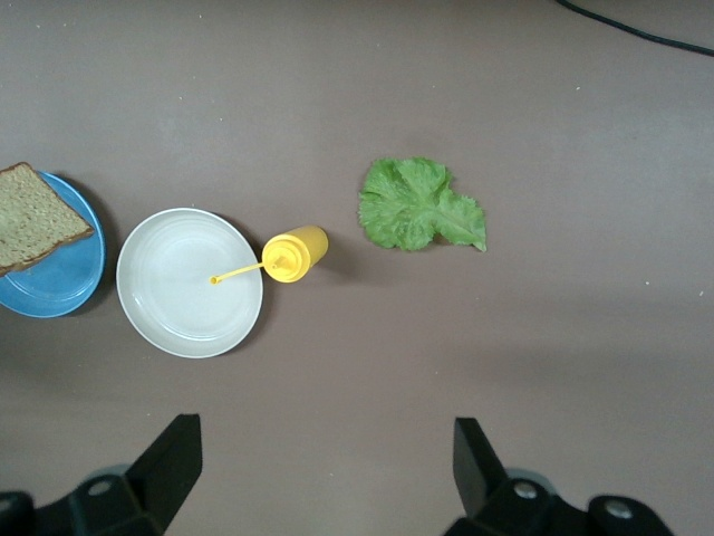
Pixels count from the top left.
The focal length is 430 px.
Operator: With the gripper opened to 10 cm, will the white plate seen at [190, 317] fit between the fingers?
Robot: Nope.
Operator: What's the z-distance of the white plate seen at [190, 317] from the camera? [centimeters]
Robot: It's about 58.3 cm away.
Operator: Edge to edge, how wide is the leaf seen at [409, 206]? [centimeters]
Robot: I'd put it at 14.3 cm.
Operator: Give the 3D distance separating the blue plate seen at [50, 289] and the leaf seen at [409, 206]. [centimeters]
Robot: The distance is about 50.0 cm.
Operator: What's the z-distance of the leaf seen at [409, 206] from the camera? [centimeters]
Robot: Estimated at 52.6 cm.
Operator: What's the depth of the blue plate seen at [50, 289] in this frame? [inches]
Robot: Around 23.1 in.
